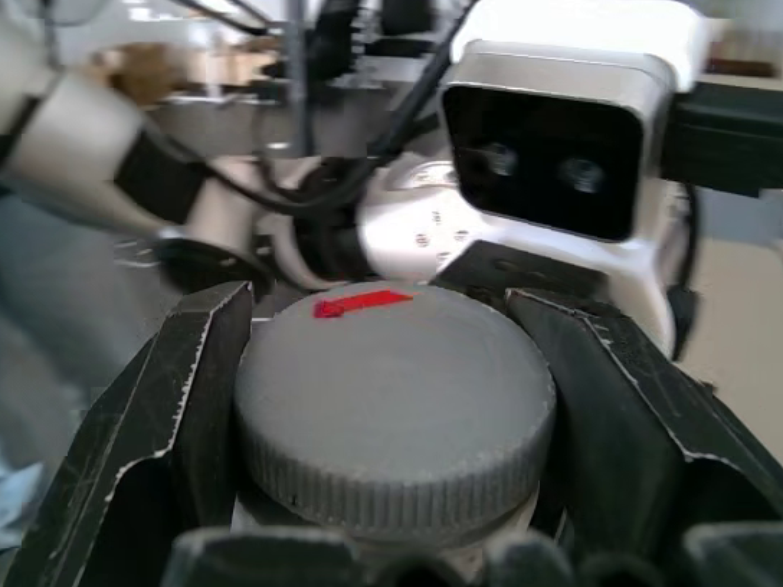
**Question:** I'd like to know the width of the lid.
a) 6 cm
b) 4 cm
c) 3 cm
**Answer:** b

